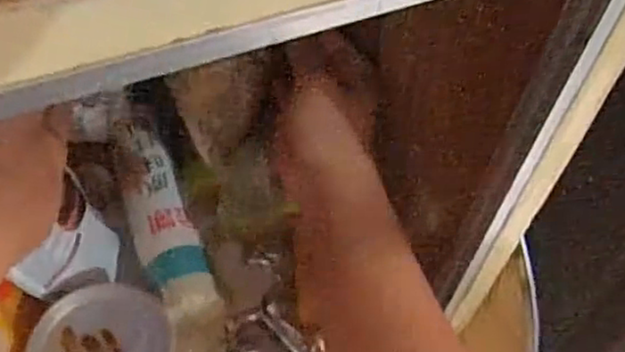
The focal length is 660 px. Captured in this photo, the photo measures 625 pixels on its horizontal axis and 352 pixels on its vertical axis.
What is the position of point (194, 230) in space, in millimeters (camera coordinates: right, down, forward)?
(-88, 41, 496)

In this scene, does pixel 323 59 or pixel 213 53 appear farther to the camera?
pixel 323 59

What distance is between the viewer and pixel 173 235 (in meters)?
0.49

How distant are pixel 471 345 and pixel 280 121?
221 millimetres

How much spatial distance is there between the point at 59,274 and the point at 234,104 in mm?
165

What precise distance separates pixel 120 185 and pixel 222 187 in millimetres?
99

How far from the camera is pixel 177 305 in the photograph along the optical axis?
0.46m

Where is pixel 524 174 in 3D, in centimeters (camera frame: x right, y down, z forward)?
(10.4, -0.1, 32.5)

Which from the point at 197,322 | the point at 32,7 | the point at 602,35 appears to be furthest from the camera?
the point at 197,322

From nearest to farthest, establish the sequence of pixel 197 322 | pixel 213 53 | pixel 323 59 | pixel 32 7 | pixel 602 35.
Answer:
pixel 32 7, pixel 213 53, pixel 602 35, pixel 323 59, pixel 197 322

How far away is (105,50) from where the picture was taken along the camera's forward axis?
15.3 cm

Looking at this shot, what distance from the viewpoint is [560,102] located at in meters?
0.28

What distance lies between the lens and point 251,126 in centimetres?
46.1

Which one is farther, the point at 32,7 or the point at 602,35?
the point at 602,35

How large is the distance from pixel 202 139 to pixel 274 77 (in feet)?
0.26

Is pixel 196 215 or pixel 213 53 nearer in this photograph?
pixel 213 53

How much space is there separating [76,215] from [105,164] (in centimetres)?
7.3

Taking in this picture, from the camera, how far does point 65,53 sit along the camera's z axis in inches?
5.87

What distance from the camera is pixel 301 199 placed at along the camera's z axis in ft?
1.46

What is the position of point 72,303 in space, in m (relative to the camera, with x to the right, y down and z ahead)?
(-0.154, 0.082, 0.427)

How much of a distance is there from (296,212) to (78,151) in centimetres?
19.1

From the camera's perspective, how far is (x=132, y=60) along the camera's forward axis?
15.9 cm

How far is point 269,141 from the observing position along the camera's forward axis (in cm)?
45.6
